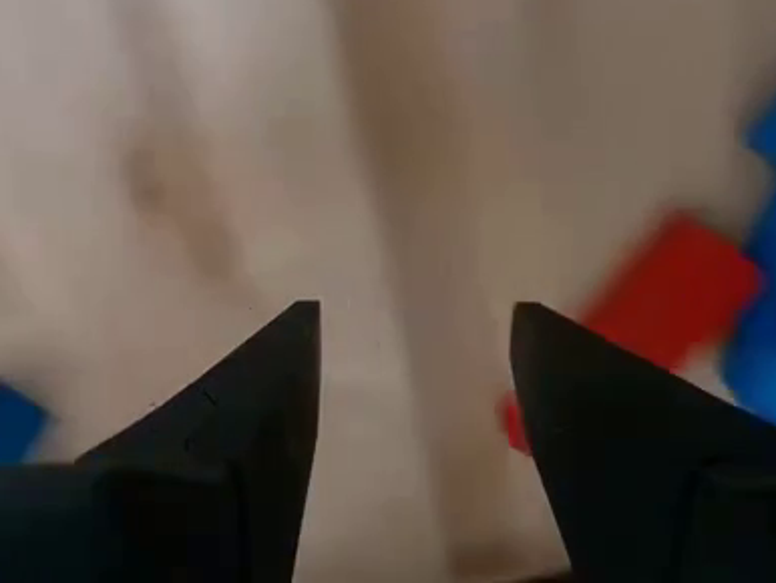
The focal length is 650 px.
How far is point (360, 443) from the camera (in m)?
0.193
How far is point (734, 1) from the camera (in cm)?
15.6
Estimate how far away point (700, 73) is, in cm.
16.1
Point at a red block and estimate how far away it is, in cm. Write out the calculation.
Location: (680, 292)
Edges: (630, 259), (721, 339)
Apparent size = sqrt((721 - 630)^2 + (339 - 259)^2) = 121 px
Physical size ≈ 3.1 cm
Depth = focal length * physical size / apparent size = 650 * 3.1 / 121 = 16.7 cm
